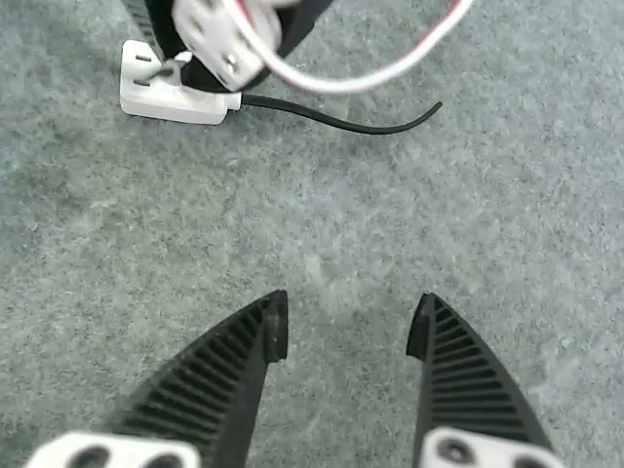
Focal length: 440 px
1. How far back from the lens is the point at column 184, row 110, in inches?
8in
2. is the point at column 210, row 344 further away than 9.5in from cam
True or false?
False
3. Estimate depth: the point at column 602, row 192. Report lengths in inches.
12in
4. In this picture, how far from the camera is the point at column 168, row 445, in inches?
3in
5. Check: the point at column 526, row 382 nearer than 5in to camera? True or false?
False
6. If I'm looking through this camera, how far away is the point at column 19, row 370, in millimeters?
193mm
